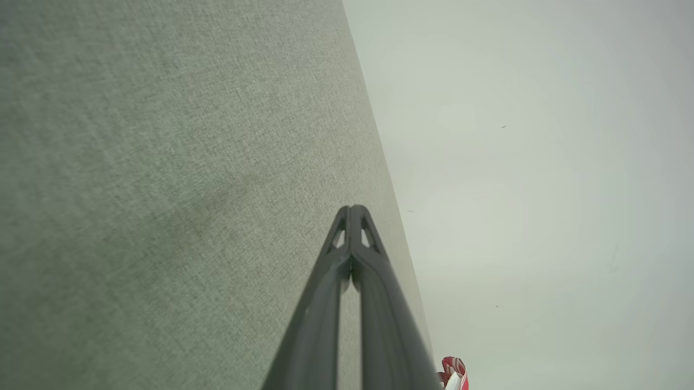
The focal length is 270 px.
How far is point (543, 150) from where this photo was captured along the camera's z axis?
15.30 inches

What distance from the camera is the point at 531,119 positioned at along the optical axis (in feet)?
1.240

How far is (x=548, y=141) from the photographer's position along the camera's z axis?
383mm

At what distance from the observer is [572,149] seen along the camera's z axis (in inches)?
15.10

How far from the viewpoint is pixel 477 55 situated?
39.3cm

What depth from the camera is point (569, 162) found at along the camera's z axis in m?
0.393
